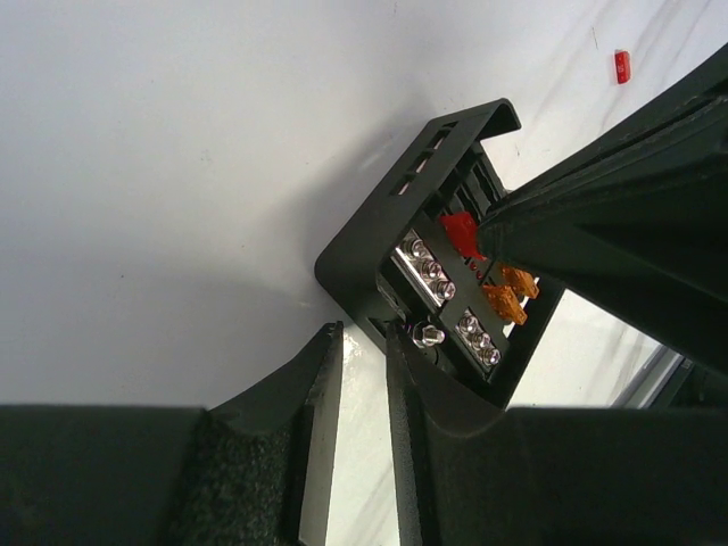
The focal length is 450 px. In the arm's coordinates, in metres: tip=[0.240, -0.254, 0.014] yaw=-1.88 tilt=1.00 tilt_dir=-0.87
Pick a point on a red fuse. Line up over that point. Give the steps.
Red fuse: at (622, 63)
Spot straight below the gripper: (346, 328)
Offset right in the picture ≈ 0.214 m
Offset up in the picture ≈ 0.138 m
Picture right, in the arm's axes = (cos(yaw), sin(yaw)) = (cos(-1.88), sin(-1.88)) = (-0.304, -0.953)
Picture up, in the arm's axes = (-sin(yaw), cos(yaw)) = (0.953, -0.304)
Move = offset right × picture right + offset up × picture up = 0.214 × (-0.304, -0.953) + 0.138 × (0.953, -0.304) = (0.066, -0.246) m
Goal = tip + move = (0.240, -0.254) + (0.066, -0.246) = (0.306, -0.500) m
Length of the move = √(0.066² + (-0.246)²) = 0.255 m
Lined up before moving (within 0.02 m)? 0.255 ≥ 0.02, so no
